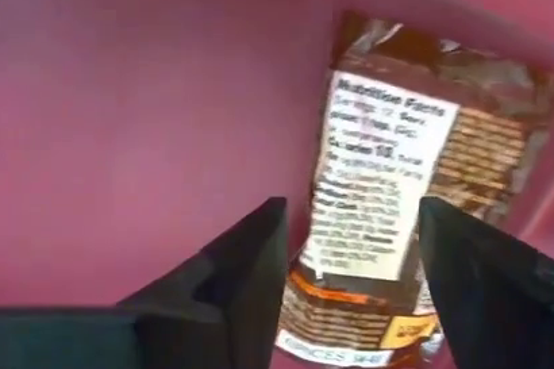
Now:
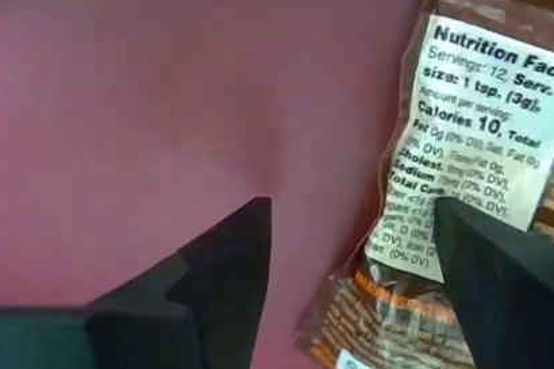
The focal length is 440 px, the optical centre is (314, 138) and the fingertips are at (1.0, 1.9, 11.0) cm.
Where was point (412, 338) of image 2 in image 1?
[337, 319]
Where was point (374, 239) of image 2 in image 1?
[306, 249]
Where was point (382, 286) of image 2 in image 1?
[311, 283]
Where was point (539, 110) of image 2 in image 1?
[419, 137]
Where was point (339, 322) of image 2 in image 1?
[283, 310]
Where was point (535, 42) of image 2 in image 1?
[412, 88]
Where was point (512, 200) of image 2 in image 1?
[405, 206]
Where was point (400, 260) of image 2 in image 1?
[326, 265]
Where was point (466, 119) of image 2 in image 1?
[367, 148]
